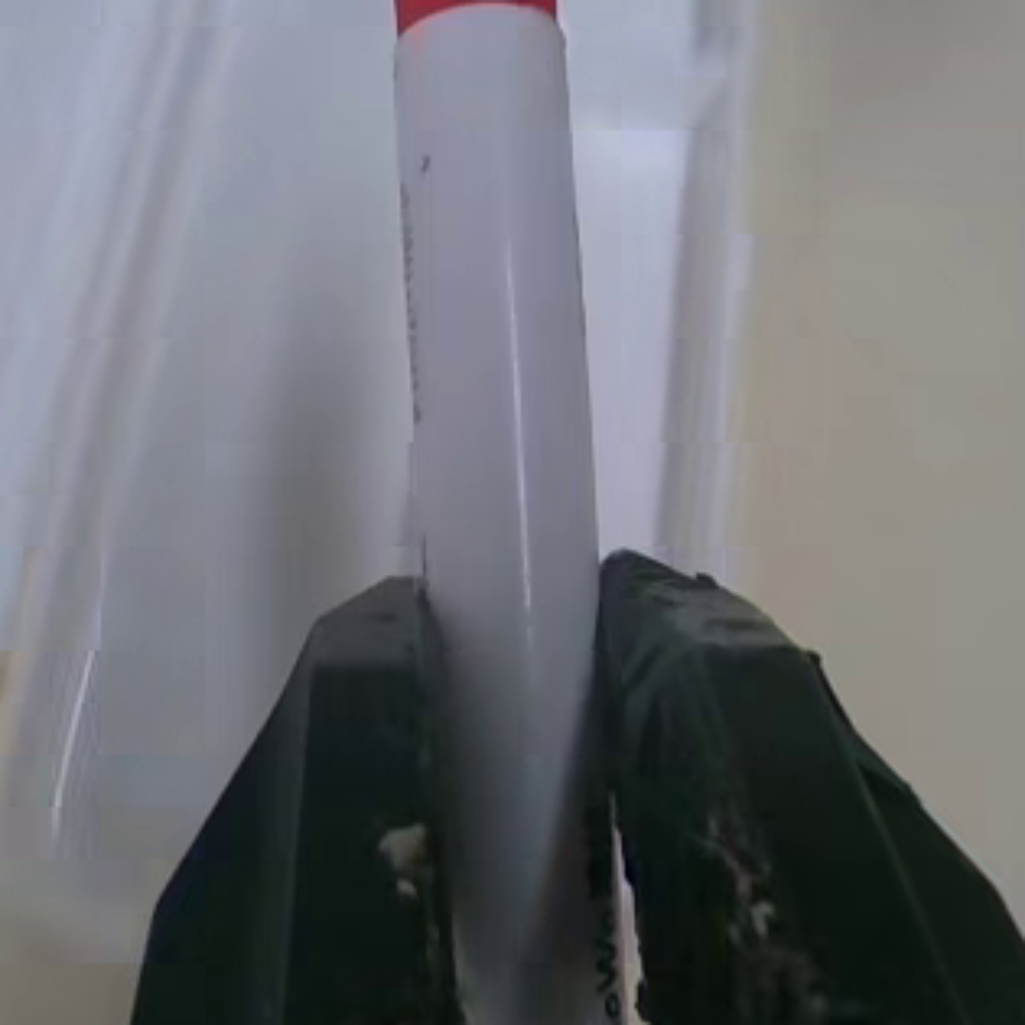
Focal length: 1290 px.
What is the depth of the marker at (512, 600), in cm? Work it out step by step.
Actual size: about 1.2 cm
Edges: (430, 606), (595, 596)
Apparent size = sqrt((595 - 430)^2 + (606 - 596)^2) = 165 px
Distance from the camera = focal length * actual size / apparent size = 1290 * 1.2 / 165 = 9.4 cm
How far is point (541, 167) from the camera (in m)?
0.099
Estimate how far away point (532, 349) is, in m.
0.095
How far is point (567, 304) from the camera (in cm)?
9.8
